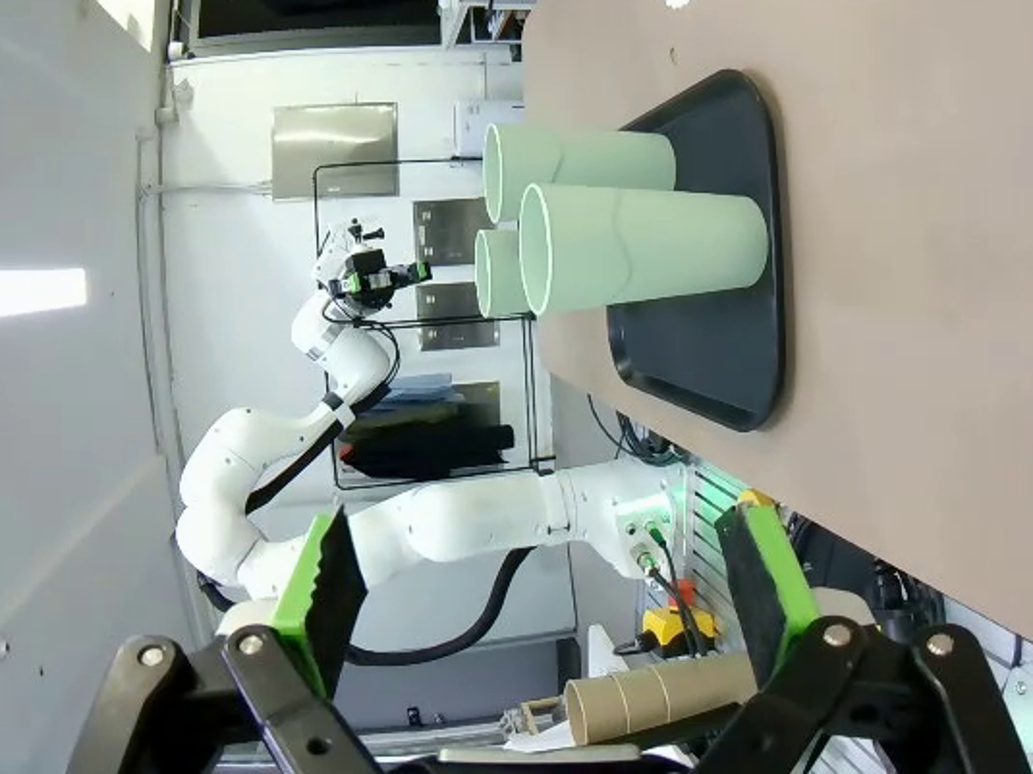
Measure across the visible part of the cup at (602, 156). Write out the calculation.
Actual size ≈ 17.0 cm
Endpoints: (483, 176), (670, 145)
Apparent size = sqrt((670 - 483)^2 + (176 - 145)^2) = 190 px
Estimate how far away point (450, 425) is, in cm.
427.2
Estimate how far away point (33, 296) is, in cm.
239.4
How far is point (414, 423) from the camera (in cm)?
420.4
